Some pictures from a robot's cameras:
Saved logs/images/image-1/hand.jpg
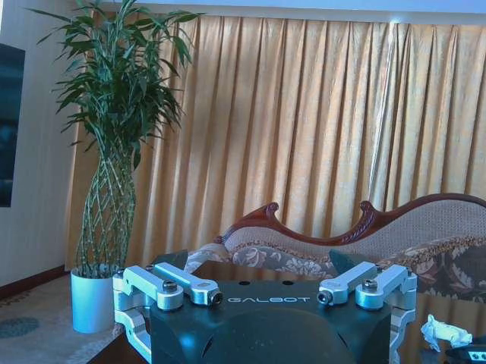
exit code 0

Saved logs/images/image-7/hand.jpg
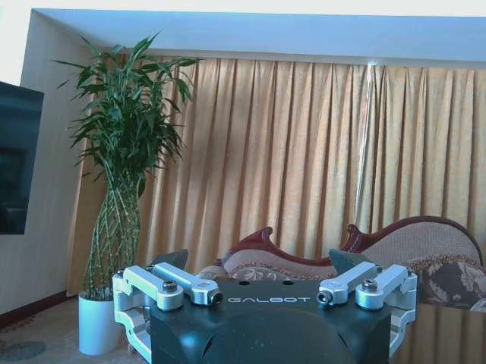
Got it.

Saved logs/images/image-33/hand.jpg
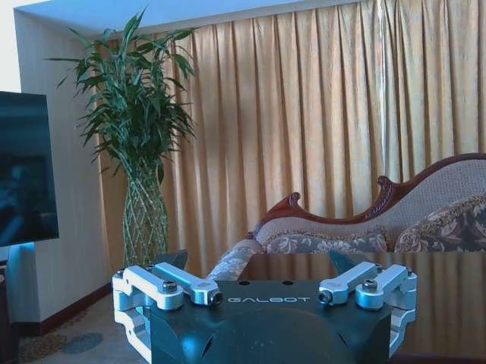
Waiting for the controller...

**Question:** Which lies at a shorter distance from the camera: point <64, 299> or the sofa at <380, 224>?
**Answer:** sofa at <380, 224>

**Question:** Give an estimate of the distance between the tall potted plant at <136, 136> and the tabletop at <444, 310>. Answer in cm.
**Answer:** 184

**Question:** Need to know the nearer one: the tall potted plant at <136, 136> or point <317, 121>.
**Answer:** tall potted plant at <136, 136>

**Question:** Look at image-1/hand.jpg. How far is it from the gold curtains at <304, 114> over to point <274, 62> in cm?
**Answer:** 49

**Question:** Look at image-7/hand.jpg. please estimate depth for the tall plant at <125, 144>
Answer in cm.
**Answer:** 197

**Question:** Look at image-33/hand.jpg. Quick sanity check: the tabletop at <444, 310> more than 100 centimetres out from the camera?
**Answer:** no

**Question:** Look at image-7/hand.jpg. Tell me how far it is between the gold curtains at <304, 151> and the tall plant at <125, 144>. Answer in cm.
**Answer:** 144

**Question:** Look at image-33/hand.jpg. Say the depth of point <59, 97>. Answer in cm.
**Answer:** 237

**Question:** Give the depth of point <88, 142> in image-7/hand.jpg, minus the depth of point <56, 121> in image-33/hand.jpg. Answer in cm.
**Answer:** 39

